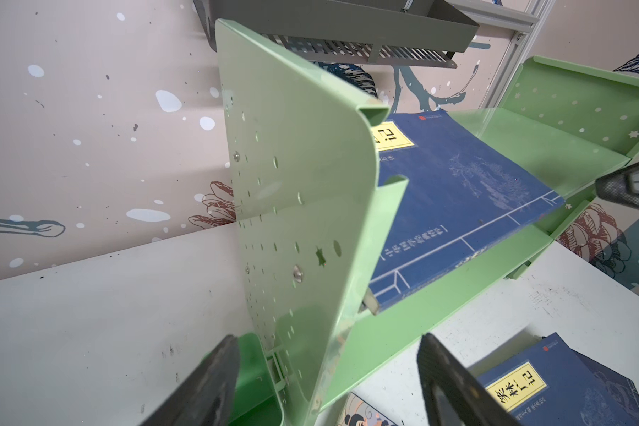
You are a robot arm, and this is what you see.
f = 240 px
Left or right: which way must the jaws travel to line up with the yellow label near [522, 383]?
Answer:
right
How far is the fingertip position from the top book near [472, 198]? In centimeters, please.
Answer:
about 13.0 centimeters
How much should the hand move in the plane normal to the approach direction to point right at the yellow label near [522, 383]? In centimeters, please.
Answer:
27.7 centimeters right and 27.2 centimeters down
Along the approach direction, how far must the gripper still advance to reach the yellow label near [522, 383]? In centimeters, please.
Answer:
about 13.3 centimeters
